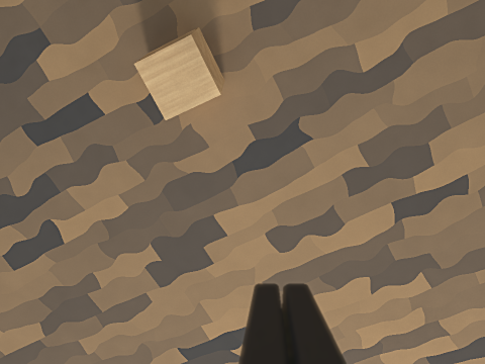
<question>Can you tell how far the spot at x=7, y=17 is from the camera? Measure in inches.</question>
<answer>11.7 in.</answer>
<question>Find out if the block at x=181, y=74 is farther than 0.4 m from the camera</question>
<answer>No.</answer>
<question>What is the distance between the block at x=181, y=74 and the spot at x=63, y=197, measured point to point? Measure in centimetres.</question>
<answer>15.3 cm.</answer>
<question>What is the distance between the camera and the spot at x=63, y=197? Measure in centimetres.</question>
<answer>35.2 cm.</answer>
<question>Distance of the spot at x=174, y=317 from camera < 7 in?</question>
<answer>No.</answer>
